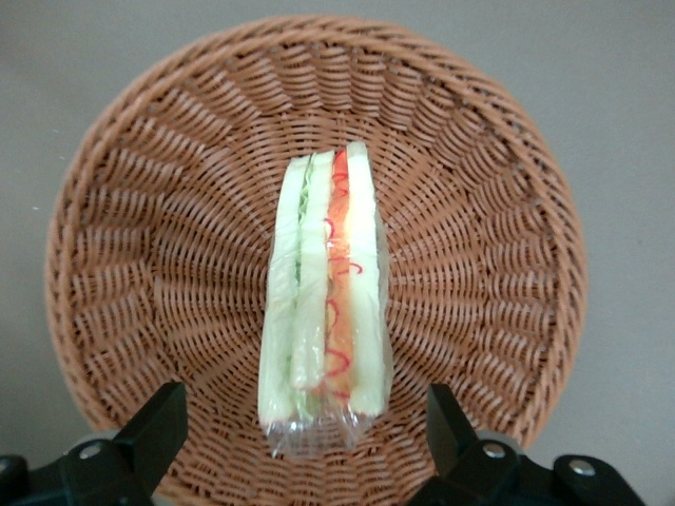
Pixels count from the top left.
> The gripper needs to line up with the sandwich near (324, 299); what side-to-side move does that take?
right: 0.006 metres
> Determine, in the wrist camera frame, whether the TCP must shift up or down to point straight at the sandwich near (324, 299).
up
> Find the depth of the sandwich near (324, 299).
0.160 metres
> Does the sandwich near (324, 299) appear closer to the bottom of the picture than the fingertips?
no
